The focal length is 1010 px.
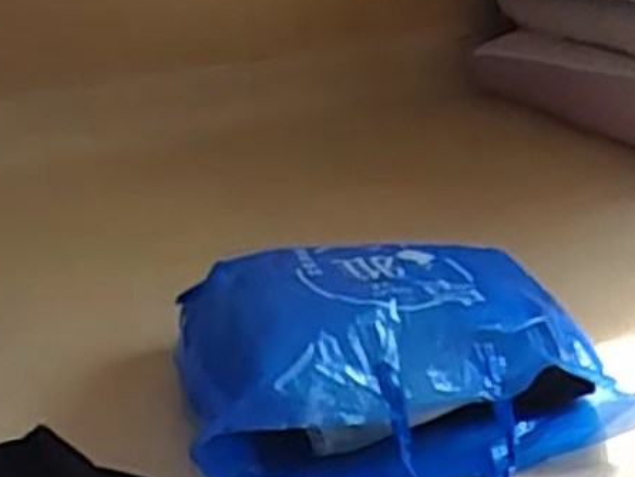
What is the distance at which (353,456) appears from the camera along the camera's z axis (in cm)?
97.3

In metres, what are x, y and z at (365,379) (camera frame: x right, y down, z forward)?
(0.042, 0.125, 0.888)

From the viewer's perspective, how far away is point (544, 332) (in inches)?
38.24

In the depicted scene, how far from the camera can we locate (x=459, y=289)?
985 mm

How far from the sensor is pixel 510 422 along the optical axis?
99.3 centimetres

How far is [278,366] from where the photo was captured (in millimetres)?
895

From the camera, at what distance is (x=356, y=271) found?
1.048m

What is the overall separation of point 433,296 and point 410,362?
0.274 ft

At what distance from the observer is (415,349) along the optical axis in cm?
91.9

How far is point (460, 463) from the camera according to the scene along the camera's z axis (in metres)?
0.960

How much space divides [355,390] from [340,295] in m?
0.130

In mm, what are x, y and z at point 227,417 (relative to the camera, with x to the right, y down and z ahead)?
(-74, 149, 844)

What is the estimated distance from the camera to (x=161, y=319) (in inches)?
65.04

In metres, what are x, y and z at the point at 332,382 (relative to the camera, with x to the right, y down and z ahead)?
(0.014, 0.126, 0.883)
